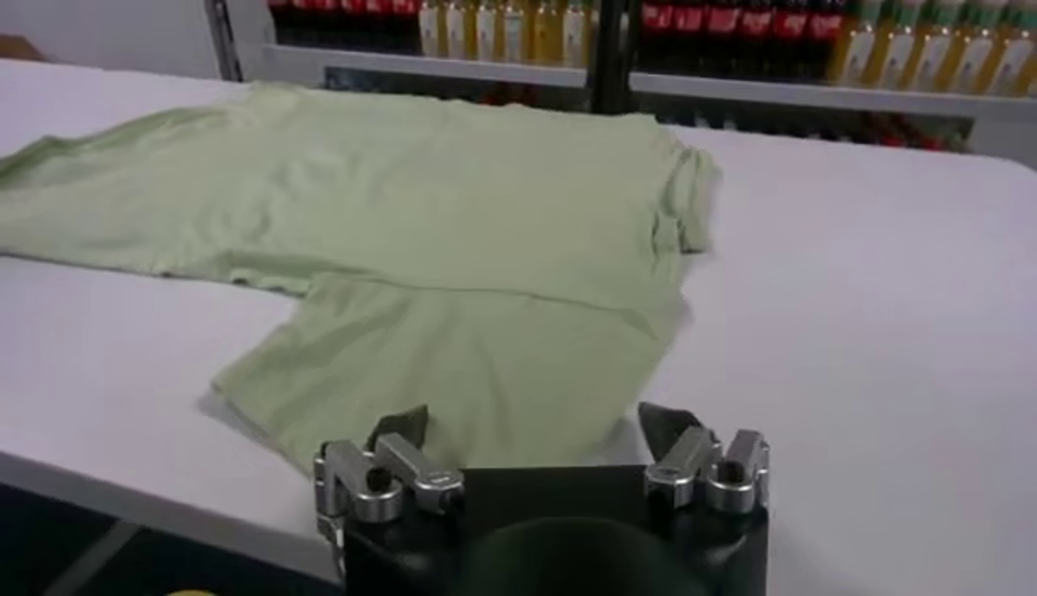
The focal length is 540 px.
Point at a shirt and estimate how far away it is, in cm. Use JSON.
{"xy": [439, 227], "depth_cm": 40.0}
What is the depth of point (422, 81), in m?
1.591
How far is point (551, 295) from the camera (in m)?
0.327
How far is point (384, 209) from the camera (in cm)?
42.2
